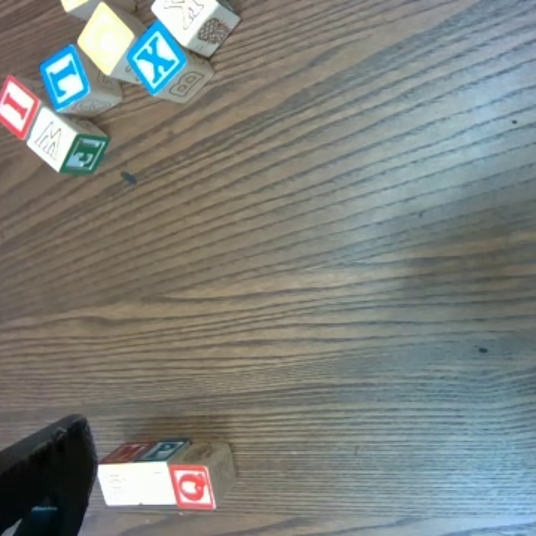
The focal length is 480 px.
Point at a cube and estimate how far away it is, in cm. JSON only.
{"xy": [171, 69], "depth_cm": 26.4}
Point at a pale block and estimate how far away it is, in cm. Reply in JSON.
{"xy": [112, 32], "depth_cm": 27.1}
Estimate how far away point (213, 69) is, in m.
0.289
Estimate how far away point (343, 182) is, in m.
0.276
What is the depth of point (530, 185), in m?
0.246
